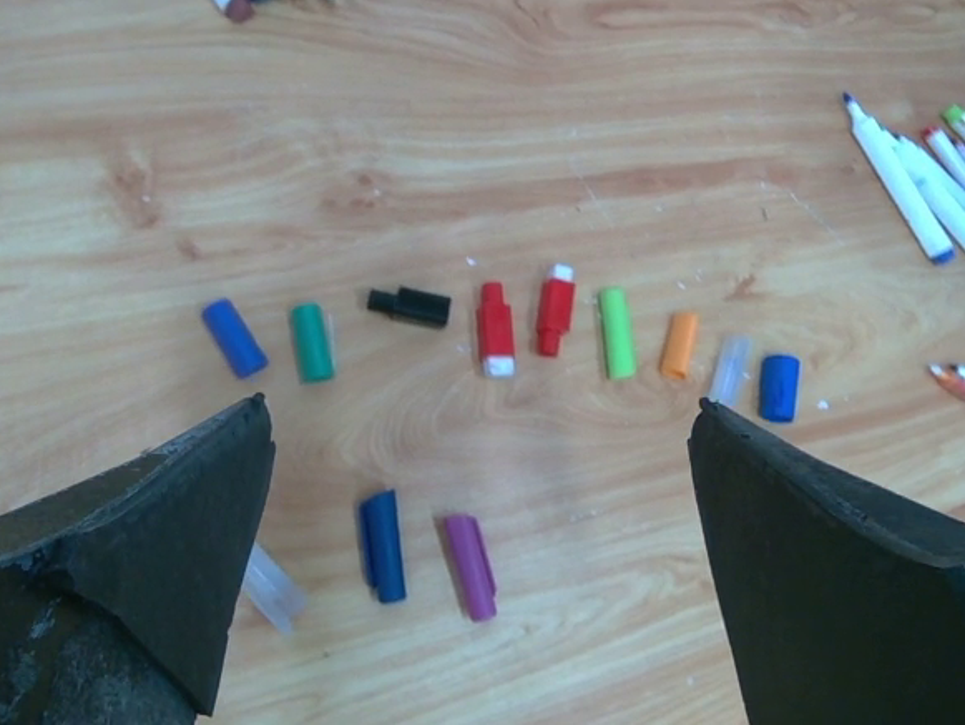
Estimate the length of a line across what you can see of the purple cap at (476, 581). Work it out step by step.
Real size ≈ 4.2 cm
Edges: (459, 515), (487, 619)
Apparent size = √((487 − 459)² + (619 − 515)²) = 108 px
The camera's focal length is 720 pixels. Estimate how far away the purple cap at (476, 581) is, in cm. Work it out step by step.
Depth = focal length × real size ÷ apparent size = 720 × 4.2 ÷ 108 = 28.0 cm
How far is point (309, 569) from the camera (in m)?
0.271
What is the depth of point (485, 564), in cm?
28.5
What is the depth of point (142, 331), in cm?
27.1
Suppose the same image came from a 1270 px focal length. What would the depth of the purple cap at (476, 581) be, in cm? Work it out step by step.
Depth = focal length × real size ÷ apparent size = 1270 × 4.2 ÷ 108 = 49.4 cm
